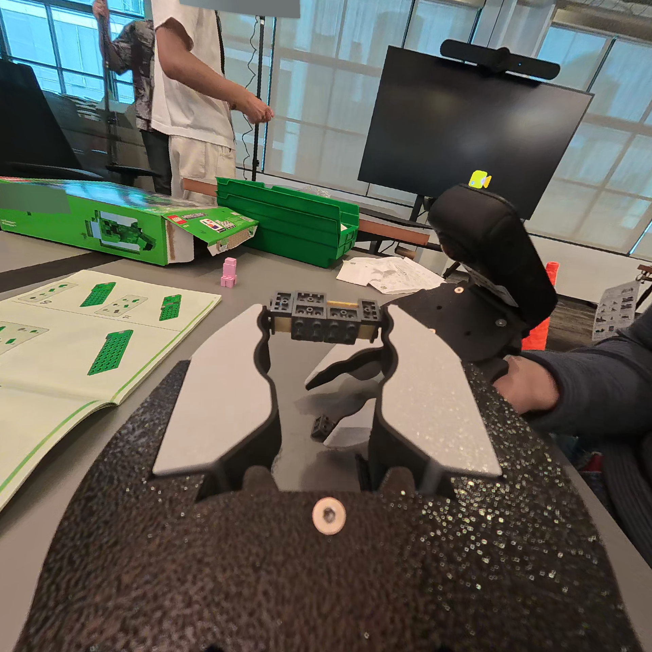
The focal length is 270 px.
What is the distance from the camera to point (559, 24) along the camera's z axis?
286.1 cm

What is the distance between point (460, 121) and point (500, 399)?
9.852ft

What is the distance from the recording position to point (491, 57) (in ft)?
6.600

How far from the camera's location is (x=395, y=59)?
2.161 m

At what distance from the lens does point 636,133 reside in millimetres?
3186

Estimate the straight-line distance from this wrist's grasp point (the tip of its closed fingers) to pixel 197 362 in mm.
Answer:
72

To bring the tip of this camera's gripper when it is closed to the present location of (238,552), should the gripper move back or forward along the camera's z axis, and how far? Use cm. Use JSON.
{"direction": "back", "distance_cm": 9.9}

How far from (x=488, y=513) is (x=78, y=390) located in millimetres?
249

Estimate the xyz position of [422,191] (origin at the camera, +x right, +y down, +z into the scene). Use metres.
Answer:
(0.894, -1.245, 2.530)

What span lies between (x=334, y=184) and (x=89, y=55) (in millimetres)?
3293

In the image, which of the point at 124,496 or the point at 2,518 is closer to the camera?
the point at 124,496

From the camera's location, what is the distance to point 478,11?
292.8 centimetres

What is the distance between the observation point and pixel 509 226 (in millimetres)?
125

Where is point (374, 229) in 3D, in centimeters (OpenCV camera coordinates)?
(13.9, -28.0, 79.2)

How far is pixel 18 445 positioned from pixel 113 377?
2.85 inches

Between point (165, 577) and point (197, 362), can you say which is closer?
point (165, 577)

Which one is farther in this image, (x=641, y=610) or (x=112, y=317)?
(x=112, y=317)

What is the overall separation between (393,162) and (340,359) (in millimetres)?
2760

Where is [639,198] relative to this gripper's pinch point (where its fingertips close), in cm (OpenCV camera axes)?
(394.0, -158.9, 329.3)

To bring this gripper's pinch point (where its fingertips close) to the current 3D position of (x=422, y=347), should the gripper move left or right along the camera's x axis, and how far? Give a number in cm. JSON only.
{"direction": "right", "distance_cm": 3.4}

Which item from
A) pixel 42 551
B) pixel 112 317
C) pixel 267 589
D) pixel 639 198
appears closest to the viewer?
pixel 267 589

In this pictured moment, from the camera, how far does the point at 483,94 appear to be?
2200mm

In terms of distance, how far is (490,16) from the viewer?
2.879 m

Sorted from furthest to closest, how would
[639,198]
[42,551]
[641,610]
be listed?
[639,198] > [641,610] > [42,551]

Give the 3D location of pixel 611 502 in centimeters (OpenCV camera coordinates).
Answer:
(21.5, 13.3, 20.6)

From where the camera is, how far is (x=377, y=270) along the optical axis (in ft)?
1.881

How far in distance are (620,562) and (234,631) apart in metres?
0.252
